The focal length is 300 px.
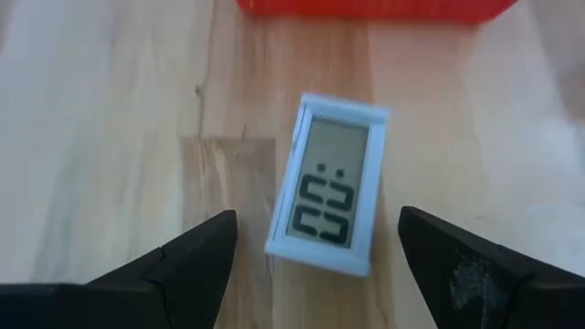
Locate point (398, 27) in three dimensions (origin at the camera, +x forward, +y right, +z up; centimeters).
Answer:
(14.5, 5.2, 6.9)

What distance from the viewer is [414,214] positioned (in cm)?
9.7

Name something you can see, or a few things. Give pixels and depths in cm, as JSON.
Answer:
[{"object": "small pale-blue digital clock", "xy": [331, 196], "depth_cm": 10.7}]

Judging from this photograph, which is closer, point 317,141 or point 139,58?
point 317,141

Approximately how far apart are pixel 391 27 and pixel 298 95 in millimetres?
59

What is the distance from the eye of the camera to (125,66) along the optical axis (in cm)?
13.9

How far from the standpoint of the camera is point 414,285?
0.110m

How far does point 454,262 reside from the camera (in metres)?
0.075

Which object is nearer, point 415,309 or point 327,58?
point 415,309

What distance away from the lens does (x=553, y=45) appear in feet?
0.492

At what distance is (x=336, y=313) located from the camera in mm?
107

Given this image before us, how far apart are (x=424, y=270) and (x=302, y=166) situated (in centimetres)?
5.3

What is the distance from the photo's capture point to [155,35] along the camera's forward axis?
14.6 cm

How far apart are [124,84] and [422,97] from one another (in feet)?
0.454

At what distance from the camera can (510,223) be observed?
0.119 m

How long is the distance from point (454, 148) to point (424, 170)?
0.018 meters

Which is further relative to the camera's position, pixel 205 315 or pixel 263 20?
pixel 263 20

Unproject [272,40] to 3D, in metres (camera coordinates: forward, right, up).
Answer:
(0.146, -0.011, 0.063)
